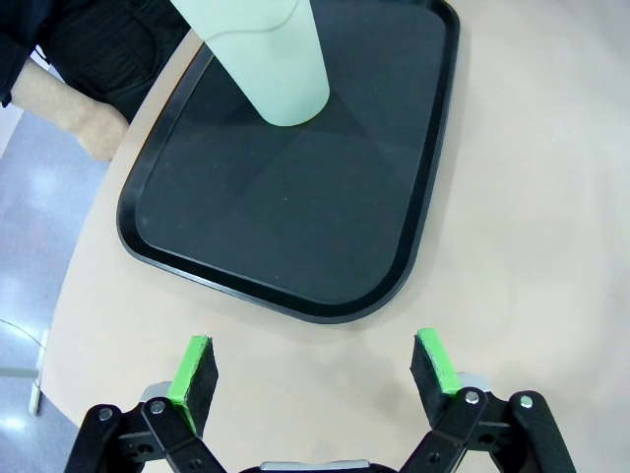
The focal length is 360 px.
1. please estimate depth for point (10, 176)
Use centimetres. Roughly is fine.
roughly 184cm
2. the depth at the tumbler at pixel (271, 60) (centimetres)? Roughly is fine.
roughly 21cm
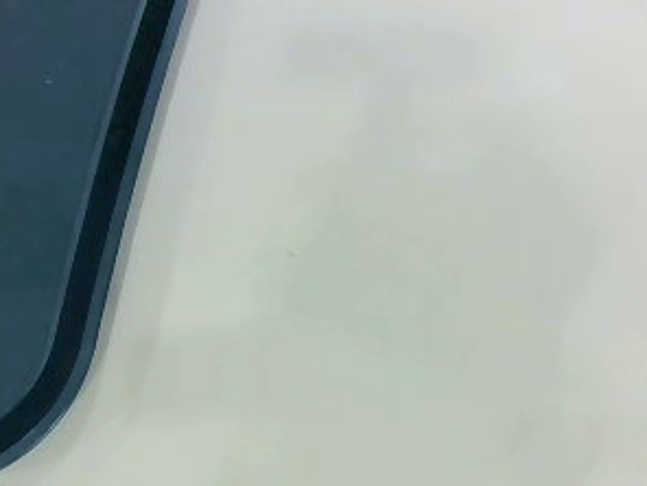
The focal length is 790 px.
3. please estimate depth for point (9, 211)
Use centimetres. Roughly is fine.
roughly 26cm
4. the depth at point (530, 314) (centimetres)? Roughly is fine.
roughly 32cm
